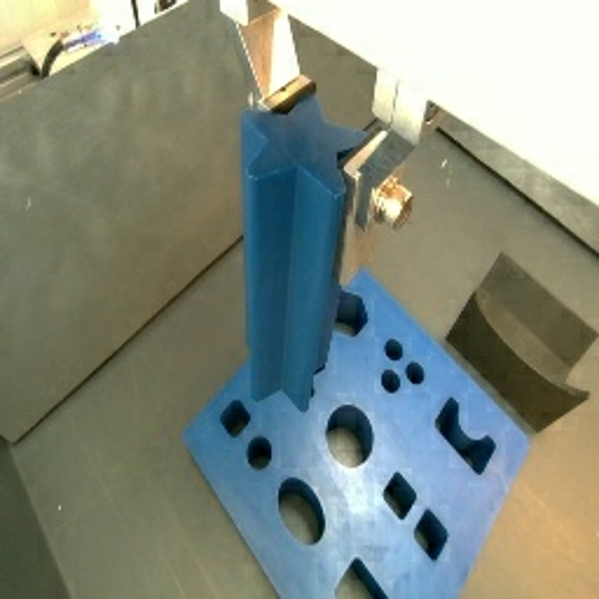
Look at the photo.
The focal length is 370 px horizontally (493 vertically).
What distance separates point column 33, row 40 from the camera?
62.7 cm
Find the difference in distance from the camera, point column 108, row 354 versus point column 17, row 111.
6.2 cm
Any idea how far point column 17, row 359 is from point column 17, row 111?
18.1 cm
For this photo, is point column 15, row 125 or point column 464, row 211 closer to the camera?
point column 15, row 125
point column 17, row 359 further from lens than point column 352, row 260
yes
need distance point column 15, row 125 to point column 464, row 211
54.3 cm
